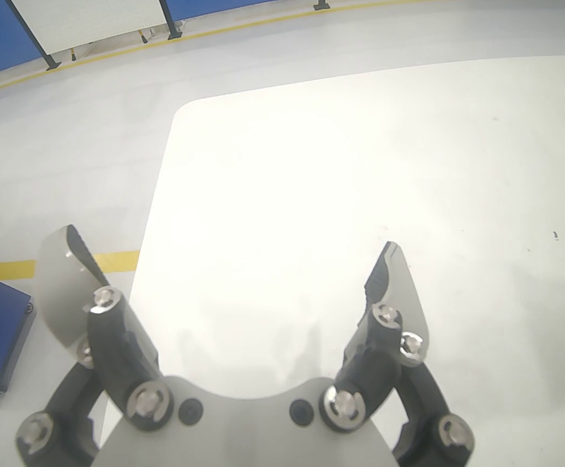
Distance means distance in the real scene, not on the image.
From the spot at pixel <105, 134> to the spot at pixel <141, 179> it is 68 centimetres.
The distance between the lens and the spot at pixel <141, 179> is 147 centimetres.
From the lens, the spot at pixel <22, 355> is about 92 centimetres away.
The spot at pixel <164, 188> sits 38 centimetres from the camera.
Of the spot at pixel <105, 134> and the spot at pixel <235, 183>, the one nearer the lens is the spot at pixel <235, 183>.
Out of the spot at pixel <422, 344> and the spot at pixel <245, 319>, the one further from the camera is the spot at pixel <245, 319>.
